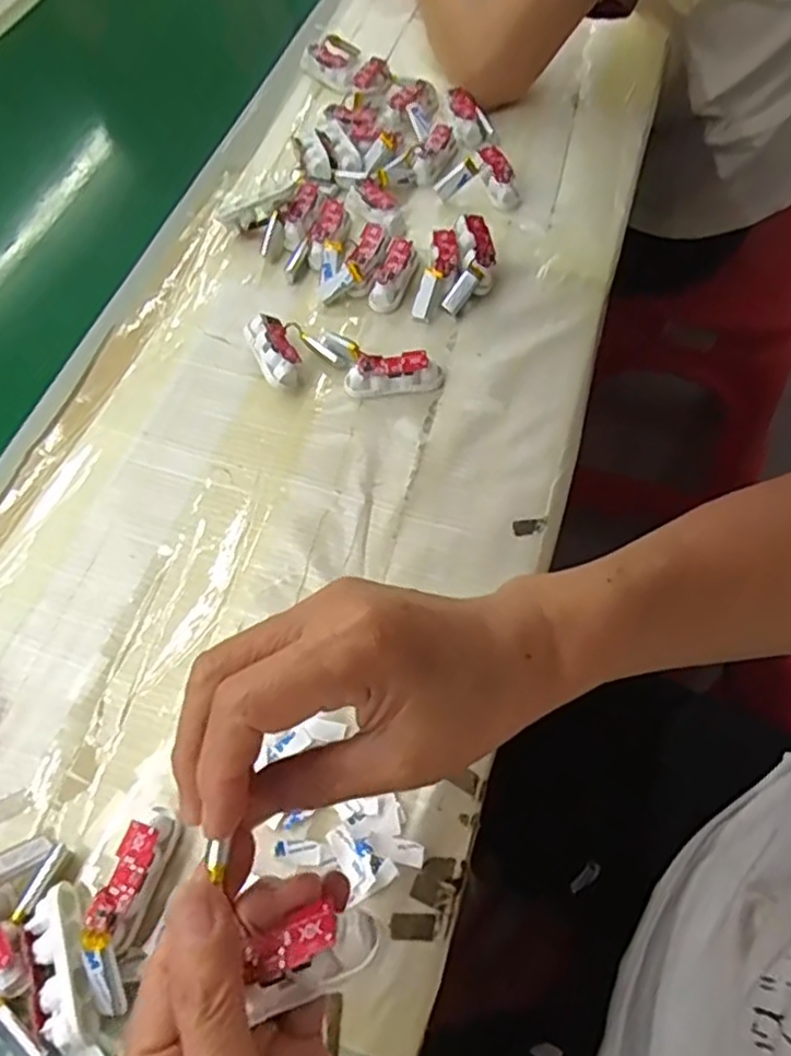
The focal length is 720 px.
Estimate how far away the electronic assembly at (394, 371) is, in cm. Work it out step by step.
Endpoints: (344, 378), (443, 372)
Actual size ≈ 6.3 cm
Size in pixels = √((443 - 344)² + (378 - 372)²) = 99 px
Depth = focal length · actual size / size in pixels = 720 · 6.3 / 99 = 45.8 cm
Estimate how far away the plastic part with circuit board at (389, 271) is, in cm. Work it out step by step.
Endpoints: (409, 240), (377, 313)
Actual size ≈ 5.6 cm
Size in pixels = √((409 - 377)² + (313 - 240)²) = 80 px
Depth = focal length · actual size / size in pixels = 720 · 5.6 / 80 = 50.4 cm
